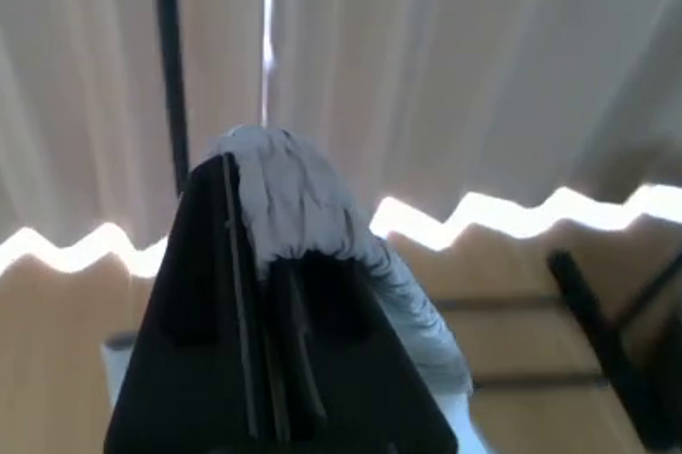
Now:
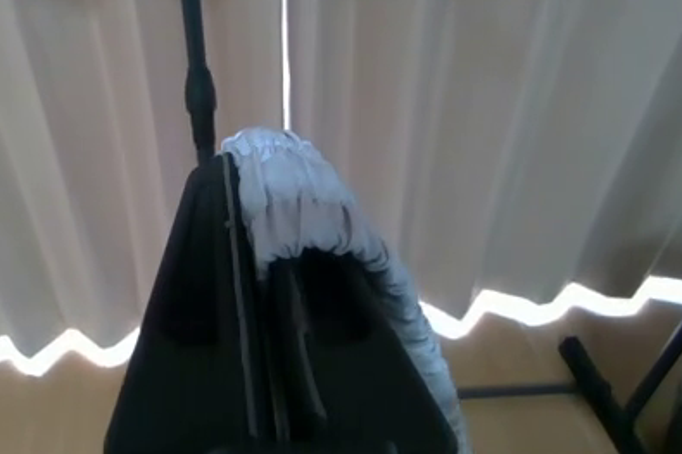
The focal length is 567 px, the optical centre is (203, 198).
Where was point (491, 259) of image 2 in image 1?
[485, 163]
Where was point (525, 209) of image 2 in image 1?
[529, 106]
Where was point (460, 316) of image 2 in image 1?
[443, 219]
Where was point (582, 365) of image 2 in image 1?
[571, 278]
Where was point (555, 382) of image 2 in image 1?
[540, 292]
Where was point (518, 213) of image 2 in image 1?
[521, 110]
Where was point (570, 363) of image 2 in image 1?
[558, 275]
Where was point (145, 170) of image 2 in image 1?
[103, 43]
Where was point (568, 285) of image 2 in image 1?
[559, 189]
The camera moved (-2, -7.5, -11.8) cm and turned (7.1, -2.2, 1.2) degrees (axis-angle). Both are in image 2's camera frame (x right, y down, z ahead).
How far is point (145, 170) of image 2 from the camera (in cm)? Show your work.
Match in image 1: (103, 43)
Lens distortion: small
With the camera's turn undone = (103, 43) rotated by (-7.1, 2.2, -1.2) degrees = (125, 119)
Shift in y = 119 - 170 = -51 px
Pixels from centre = 119 - 198 = -79 px
Depth = (focal length × move down - pixels from centre × move ahead) / shift = (567 × (-7.5) - (-79) × (-11.8)) / (-51) = (-4252.5 - 932.2) / (-51) = -5184.7 / (-51) = 101.7 cm
